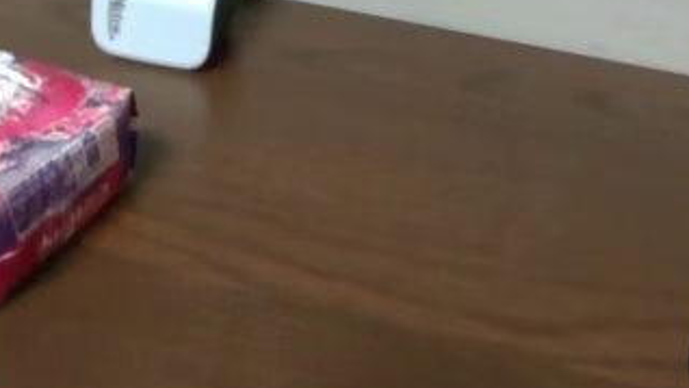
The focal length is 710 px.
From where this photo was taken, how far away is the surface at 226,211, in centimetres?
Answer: ~37.5 cm.
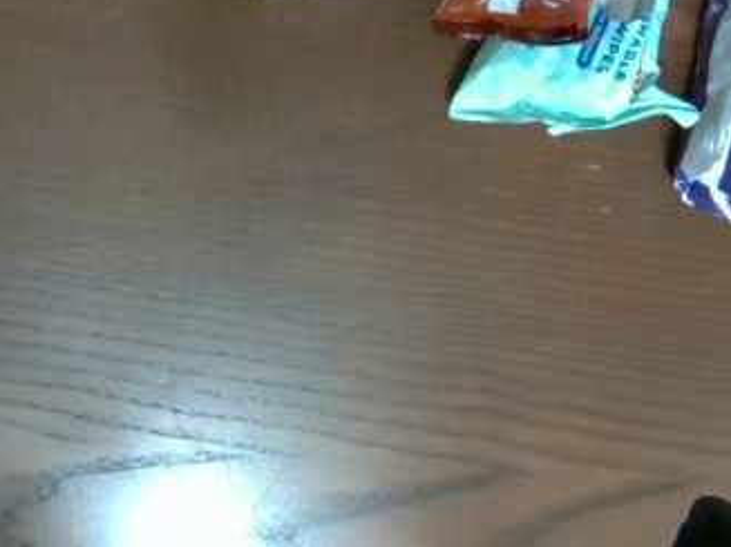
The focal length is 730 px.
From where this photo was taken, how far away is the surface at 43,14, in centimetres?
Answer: ~24.0 cm.
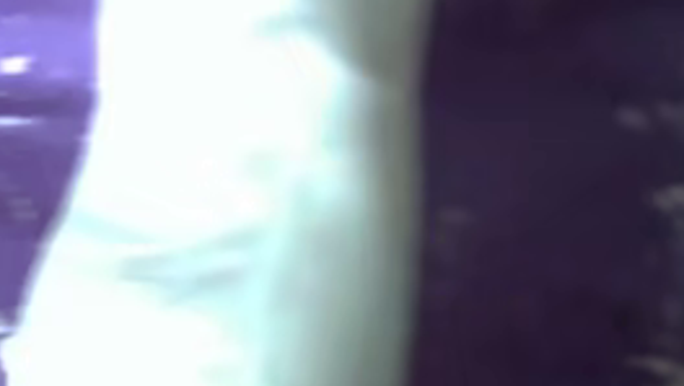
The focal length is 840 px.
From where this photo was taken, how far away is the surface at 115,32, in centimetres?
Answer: ~7.2 cm.
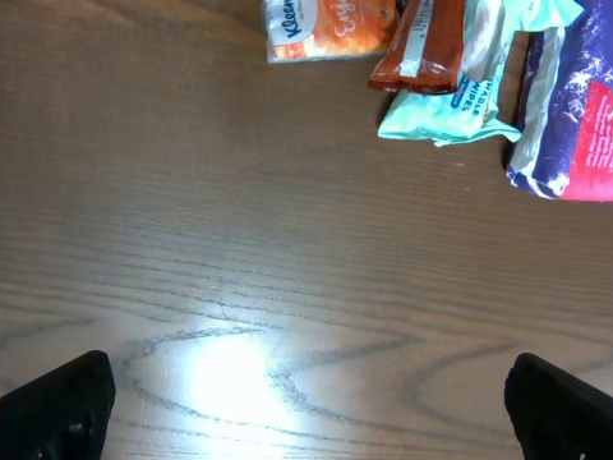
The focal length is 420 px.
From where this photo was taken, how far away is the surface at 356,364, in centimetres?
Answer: ~30.1 cm.
